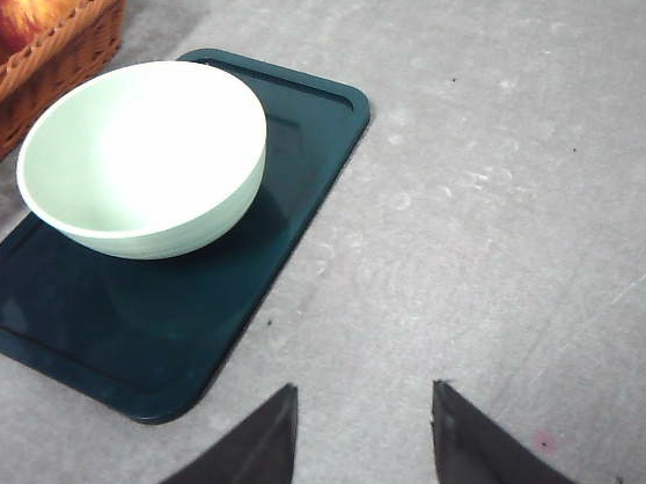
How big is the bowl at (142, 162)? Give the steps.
Real span ~ 13.1 cm
Edge pixels: (19, 160), (264, 160)
Span in the image = 264 - 19 = 245 px
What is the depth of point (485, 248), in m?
0.322
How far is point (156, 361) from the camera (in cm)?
28.1
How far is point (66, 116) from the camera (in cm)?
30.5
